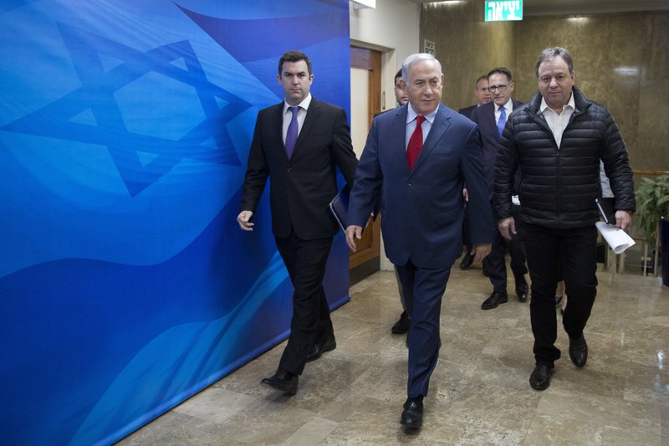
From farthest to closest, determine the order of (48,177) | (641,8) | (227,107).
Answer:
(641,8)
(227,107)
(48,177)

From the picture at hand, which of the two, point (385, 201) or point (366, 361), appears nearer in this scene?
point (385, 201)

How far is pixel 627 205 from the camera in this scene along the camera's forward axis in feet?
11.0

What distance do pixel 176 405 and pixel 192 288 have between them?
619 mm

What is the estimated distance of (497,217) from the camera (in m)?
3.62

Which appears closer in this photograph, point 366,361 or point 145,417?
point 145,417

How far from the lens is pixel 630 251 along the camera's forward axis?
10.8 meters

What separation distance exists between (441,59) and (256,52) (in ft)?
12.2

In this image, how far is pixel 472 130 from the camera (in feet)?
10.0

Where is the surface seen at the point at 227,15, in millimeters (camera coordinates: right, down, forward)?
(-601, -1169, 3662)

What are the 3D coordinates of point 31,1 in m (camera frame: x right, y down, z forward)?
(-1.17, -0.85, 2.50)

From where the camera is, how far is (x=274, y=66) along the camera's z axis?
4125 millimetres

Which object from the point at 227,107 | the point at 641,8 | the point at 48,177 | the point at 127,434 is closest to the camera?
the point at 48,177

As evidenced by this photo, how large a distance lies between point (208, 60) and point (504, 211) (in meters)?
1.82

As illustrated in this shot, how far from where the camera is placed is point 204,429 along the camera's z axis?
316 centimetres

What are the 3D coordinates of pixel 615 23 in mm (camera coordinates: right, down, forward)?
(4699, -3347, 10883)

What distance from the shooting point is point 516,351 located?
4.16 m

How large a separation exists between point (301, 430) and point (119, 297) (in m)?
1.07

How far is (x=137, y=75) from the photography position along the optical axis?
119 inches

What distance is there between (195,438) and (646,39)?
34.2 feet

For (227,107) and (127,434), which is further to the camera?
(227,107)

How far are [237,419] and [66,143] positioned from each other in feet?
5.15

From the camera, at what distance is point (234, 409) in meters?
3.39
